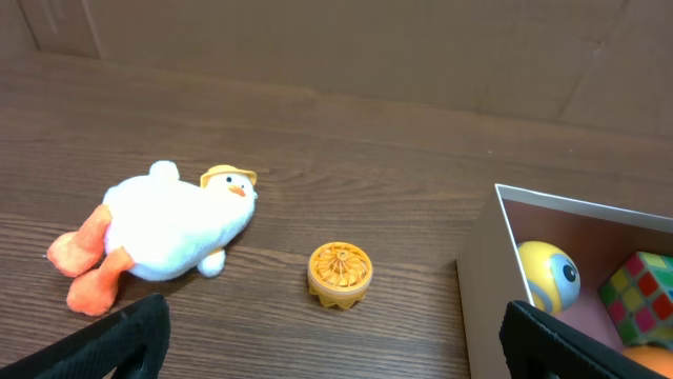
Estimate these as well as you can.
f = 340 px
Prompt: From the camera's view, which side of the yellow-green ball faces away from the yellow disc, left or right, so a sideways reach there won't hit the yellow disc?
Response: Right.

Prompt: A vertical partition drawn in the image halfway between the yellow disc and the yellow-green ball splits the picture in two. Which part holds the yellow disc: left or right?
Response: Left.

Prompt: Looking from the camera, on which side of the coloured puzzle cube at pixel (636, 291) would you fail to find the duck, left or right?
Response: Right.

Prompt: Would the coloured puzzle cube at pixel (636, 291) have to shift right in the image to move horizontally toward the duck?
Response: No.

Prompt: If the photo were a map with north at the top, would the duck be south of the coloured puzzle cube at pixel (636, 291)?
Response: No.

